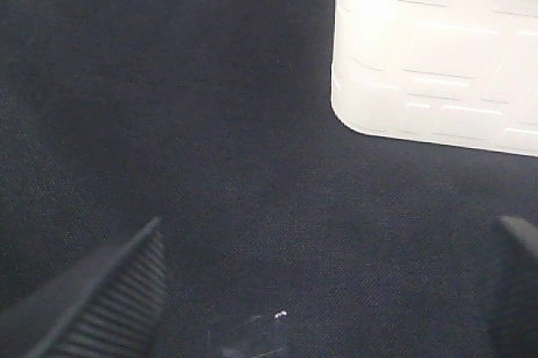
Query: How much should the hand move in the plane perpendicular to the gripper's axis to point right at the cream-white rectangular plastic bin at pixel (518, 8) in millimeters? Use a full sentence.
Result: 109 millimeters to the right and 9 millimeters up should do it.
